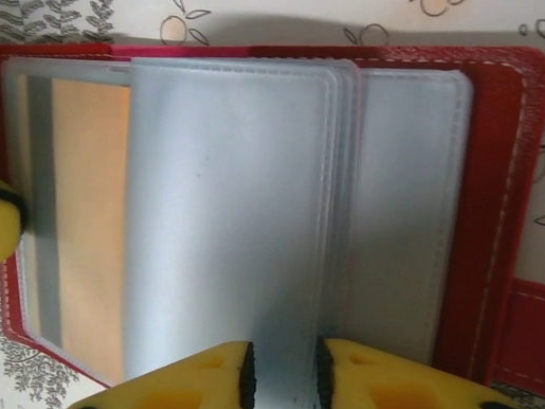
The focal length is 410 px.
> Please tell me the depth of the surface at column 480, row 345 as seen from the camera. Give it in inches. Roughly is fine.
3 in
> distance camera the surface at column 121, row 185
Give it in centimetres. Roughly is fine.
11 cm
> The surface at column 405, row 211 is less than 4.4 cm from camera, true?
nope
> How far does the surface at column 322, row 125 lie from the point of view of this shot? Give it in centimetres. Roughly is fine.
8 cm
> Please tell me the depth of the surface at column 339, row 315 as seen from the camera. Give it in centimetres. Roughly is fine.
9 cm
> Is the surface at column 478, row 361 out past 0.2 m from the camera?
nope
